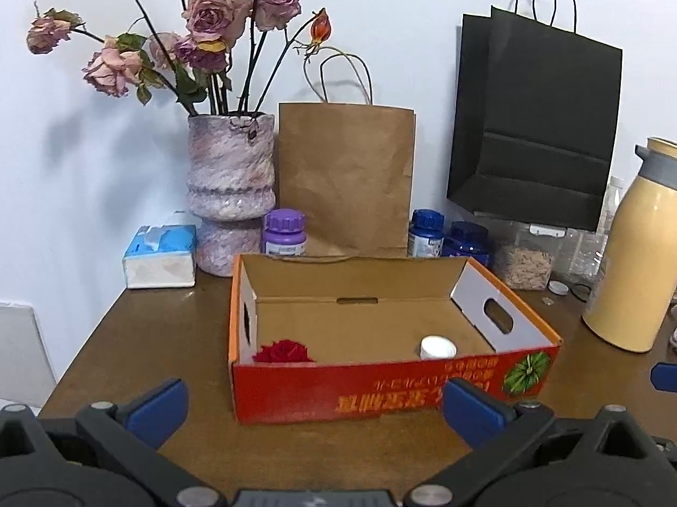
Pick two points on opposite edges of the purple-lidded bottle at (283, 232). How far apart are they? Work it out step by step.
Real size ≈ 5.9 cm
Edge pixels: (263, 232), (305, 232)
Apparent size = 305 − 263 = 42 px
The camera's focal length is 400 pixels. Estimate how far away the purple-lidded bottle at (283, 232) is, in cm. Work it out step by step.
Depth = focal length × real size / apparent size = 400 × 5.9 / 42 = 56.2 cm
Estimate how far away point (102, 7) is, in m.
0.487
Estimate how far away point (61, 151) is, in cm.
59.6
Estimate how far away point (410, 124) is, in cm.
55.1
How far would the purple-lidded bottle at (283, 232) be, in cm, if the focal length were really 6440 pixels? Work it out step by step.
Depth = focal length × real size / apparent size = 6440 × 5.9 / 42 = 904.7 cm
